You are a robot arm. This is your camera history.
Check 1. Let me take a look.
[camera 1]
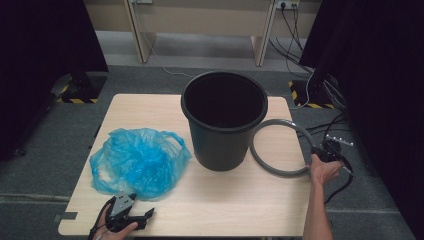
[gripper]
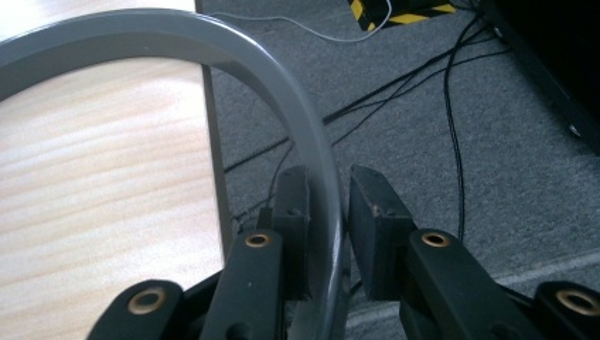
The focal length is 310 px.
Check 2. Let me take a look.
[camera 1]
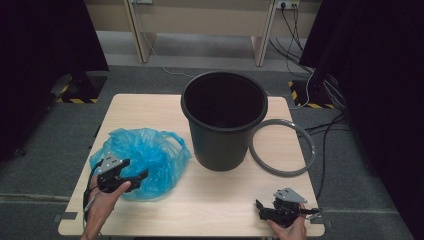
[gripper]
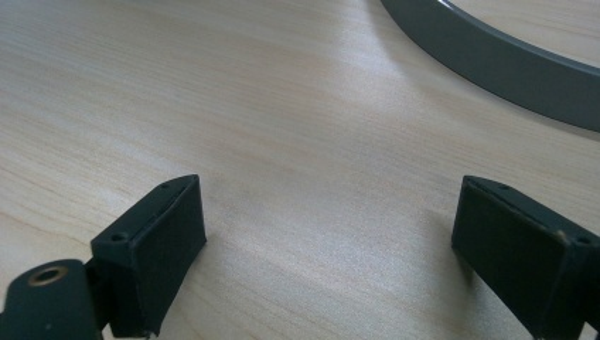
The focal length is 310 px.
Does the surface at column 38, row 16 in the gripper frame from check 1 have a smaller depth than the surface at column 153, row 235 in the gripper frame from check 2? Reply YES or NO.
NO

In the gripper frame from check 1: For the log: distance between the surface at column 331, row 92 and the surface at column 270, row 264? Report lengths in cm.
97.4 cm

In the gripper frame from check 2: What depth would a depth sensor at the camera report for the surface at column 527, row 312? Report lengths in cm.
6.6 cm

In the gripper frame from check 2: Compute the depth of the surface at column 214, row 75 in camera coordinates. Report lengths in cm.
14.7 cm

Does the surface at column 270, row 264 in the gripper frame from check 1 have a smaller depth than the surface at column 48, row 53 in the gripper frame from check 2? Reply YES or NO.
YES

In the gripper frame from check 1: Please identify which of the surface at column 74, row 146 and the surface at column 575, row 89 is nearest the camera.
The surface at column 74, row 146

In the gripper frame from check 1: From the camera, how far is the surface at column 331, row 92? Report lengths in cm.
99.1 cm

